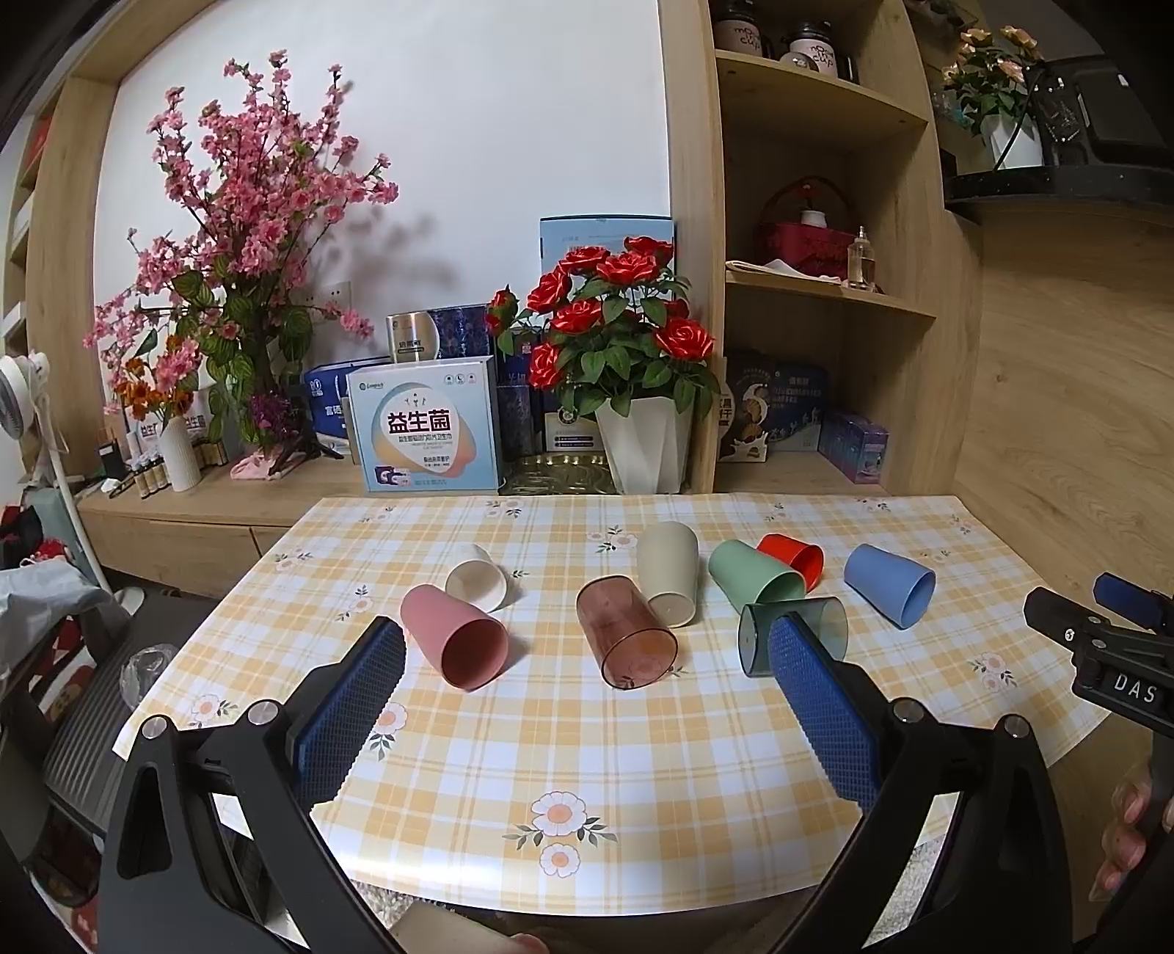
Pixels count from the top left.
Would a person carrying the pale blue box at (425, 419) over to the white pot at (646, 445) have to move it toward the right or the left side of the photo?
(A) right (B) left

(A) right

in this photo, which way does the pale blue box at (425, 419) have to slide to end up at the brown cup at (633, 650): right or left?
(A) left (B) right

(B) right

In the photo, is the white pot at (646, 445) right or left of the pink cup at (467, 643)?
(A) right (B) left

(A) right

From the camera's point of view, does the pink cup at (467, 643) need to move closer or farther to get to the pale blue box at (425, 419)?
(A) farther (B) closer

(A) farther

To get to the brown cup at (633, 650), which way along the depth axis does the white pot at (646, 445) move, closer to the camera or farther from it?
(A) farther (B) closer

(B) closer

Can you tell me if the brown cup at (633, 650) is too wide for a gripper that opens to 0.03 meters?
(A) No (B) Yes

(B) Yes

